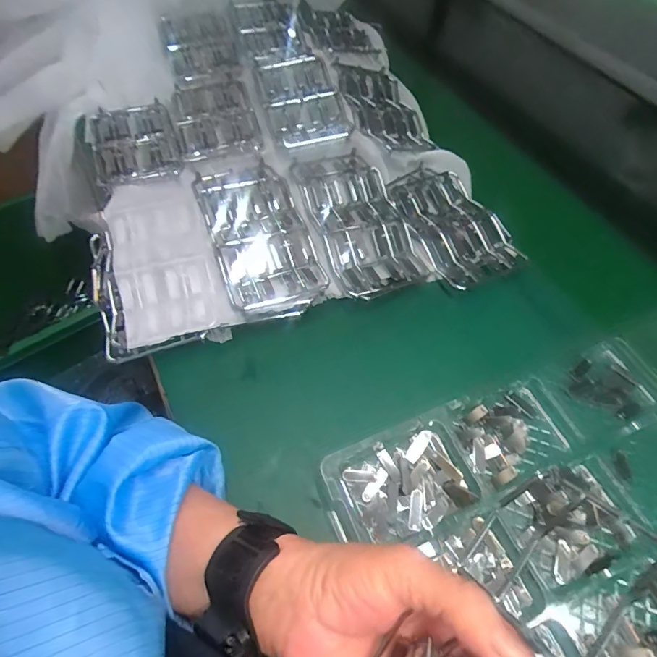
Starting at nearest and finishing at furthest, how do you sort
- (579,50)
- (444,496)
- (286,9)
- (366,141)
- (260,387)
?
(444,496) → (260,387) → (366,141) → (286,9) → (579,50)

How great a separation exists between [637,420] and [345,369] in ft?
0.82

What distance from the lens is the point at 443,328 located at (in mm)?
438

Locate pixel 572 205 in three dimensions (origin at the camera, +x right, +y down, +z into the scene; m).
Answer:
(1.219, -0.616, 2.147)

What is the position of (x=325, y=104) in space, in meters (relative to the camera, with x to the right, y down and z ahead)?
(-0.003, -0.266, 0.511)

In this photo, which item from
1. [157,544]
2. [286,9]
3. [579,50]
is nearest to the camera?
[157,544]

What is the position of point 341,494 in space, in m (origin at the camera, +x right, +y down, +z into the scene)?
(0.009, 0.116, 0.301)

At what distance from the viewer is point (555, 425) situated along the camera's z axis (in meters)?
0.35

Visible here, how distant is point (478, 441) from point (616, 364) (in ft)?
0.51

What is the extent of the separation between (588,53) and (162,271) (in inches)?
73.26

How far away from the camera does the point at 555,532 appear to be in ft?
1.02

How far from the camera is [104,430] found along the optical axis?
0.29m

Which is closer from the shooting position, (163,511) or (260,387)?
(163,511)

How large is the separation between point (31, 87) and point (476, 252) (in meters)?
0.89

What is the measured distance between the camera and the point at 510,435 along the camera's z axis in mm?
344

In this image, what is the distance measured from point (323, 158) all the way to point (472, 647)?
46.2 cm

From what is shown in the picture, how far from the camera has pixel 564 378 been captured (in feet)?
1.23

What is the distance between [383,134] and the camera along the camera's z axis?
0.54m

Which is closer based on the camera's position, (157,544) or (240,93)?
(157,544)

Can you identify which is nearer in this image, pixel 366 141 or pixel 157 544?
pixel 157 544

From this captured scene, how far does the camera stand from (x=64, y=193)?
666mm

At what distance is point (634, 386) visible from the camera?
1.219 ft

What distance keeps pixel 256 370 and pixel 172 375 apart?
2.87 inches
